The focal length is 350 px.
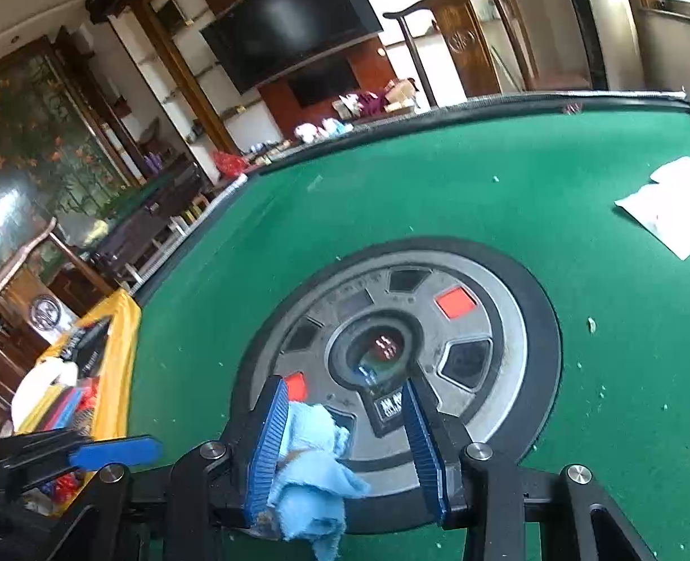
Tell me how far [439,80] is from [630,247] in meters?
2.196

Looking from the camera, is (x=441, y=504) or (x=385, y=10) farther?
(x=385, y=10)

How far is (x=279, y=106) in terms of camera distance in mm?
2411

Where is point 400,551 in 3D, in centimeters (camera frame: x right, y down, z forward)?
(2.5, 12.0, 11.9)

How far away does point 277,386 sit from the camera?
0.105 meters

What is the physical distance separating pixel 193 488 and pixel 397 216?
29.8cm

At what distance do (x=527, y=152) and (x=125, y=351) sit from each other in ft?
1.625

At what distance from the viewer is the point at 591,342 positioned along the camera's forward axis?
0.152 metres

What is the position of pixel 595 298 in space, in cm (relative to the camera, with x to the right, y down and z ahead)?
(15.0, 0.8, 17.0)

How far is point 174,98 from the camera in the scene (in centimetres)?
251.8

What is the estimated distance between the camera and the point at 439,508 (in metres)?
0.063

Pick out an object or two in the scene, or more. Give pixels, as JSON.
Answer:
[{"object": "cloth", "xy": [308, 475]}]

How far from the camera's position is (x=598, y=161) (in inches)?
10.23

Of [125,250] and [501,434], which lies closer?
[501,434]

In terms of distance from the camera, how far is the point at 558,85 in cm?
128.7

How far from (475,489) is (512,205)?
257 mm

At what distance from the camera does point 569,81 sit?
130.8 cm

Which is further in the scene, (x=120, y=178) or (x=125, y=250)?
(x=120, y=178)
